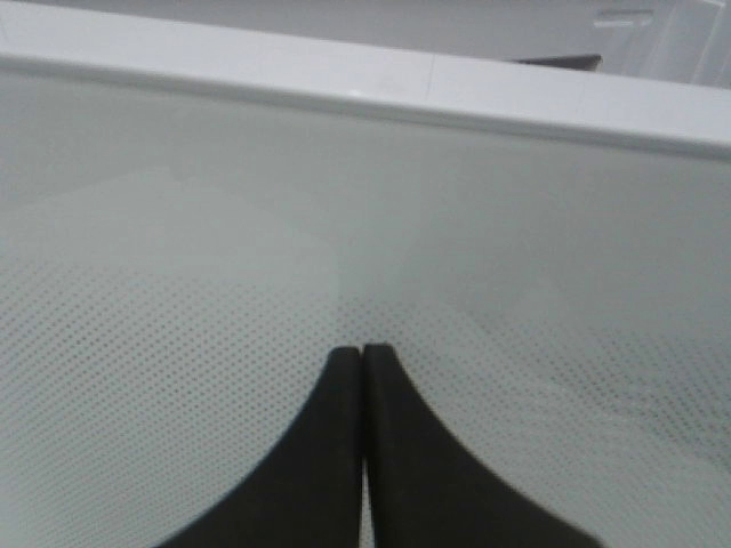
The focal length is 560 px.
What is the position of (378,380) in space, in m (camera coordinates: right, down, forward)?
(0.003, 0.023, 0.100)

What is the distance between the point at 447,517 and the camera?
63 millimetres

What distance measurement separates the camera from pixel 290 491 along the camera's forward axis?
0.229ft

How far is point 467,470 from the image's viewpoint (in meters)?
0.07

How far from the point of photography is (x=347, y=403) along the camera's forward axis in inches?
3.65

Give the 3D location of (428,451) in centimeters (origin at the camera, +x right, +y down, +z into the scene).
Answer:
(0.9, 2.8, 7.8)

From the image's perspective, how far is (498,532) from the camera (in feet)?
0.19

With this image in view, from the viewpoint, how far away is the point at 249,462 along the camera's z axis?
0.469 ft

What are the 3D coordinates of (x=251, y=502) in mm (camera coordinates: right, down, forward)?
(-13, 30, 68)

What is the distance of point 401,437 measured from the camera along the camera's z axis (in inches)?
3.23

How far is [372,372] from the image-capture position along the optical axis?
103 mm

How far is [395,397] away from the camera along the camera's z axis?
0.09 metres
